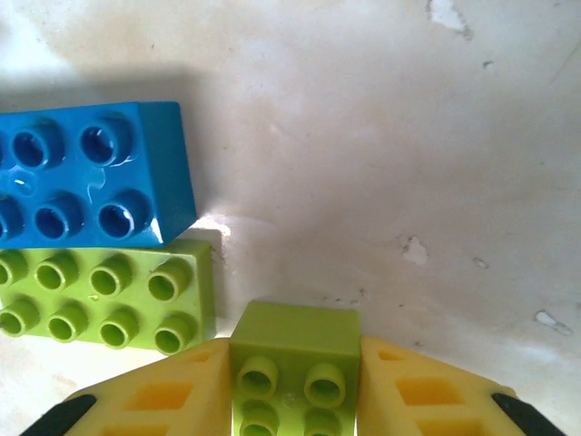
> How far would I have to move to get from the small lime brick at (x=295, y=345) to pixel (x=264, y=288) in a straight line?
2.1 cm
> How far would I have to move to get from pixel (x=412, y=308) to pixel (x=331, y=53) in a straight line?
6.8 cm
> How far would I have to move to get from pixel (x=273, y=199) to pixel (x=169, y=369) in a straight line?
4.6 cm
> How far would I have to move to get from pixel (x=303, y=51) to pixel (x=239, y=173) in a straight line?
3.3 cm
